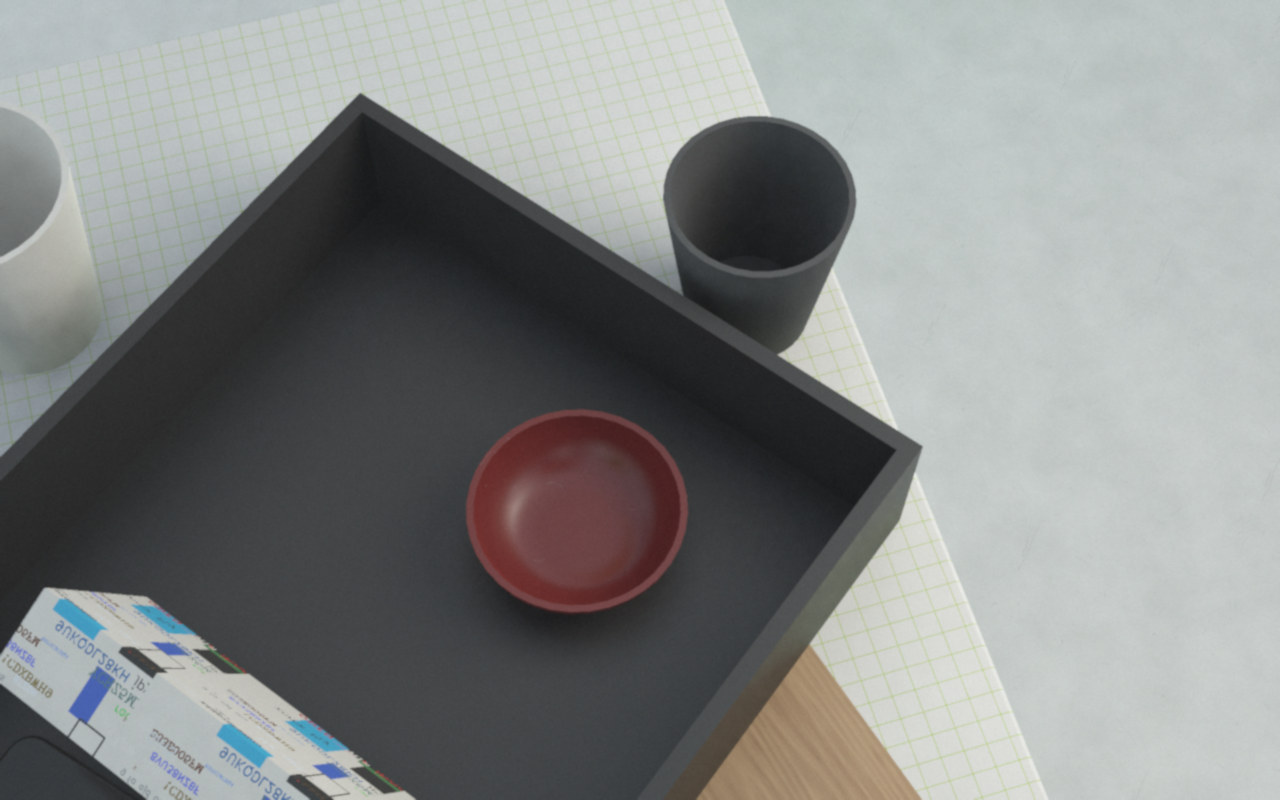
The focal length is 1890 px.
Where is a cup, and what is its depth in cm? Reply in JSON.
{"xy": [758, 223], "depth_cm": 87.7}
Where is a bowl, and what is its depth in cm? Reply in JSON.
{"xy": [577, 511], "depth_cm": 83.1}
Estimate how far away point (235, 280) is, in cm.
83.4
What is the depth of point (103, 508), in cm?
83.5
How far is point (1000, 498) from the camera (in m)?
1.740
